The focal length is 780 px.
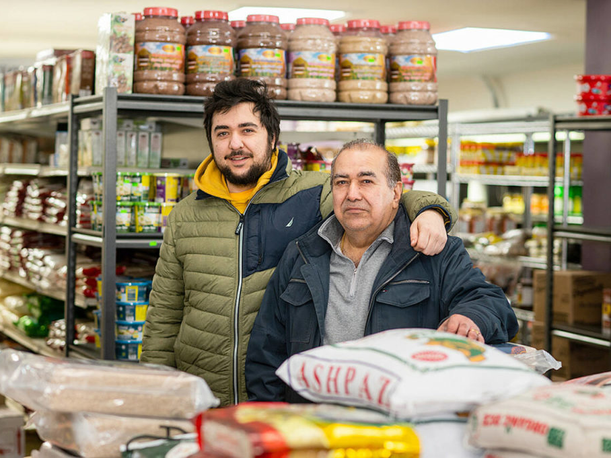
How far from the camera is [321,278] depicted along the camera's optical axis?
2222 millimetres

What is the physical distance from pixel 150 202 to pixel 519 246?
4.30 metres

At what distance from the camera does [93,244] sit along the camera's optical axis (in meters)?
3.81

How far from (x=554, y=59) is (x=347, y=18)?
3.54m

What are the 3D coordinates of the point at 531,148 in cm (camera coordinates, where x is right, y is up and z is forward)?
(221, 79, 758)

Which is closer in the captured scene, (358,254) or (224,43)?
(358,254)

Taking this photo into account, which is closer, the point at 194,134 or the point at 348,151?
the point at 348,151

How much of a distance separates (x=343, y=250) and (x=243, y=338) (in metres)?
0.54

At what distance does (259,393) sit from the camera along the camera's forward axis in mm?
2376

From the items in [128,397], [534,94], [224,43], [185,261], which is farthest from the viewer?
[534,94]

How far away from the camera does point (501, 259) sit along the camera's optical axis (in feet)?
23.7

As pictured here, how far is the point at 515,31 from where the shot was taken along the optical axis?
7579mm

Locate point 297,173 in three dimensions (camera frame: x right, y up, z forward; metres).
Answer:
(-0.03, 0.21, 2.85)

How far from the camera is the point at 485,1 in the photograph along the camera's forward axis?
6.24m

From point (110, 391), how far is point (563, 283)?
424 centimetres

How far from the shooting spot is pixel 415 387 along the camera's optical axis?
4.56 ft

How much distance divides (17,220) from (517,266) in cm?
432

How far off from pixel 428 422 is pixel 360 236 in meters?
0.85

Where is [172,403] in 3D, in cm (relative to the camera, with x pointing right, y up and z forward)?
(-27, -36, 160)

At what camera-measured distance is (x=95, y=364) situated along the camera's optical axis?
1709 mm

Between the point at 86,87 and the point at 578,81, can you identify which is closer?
the point at 86,87

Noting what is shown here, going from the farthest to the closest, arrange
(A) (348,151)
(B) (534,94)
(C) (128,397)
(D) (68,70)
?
(B) (534,94)
(D) (68,70)
(A) (348,151)
(C) (128,397)

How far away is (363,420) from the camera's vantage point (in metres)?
1.37
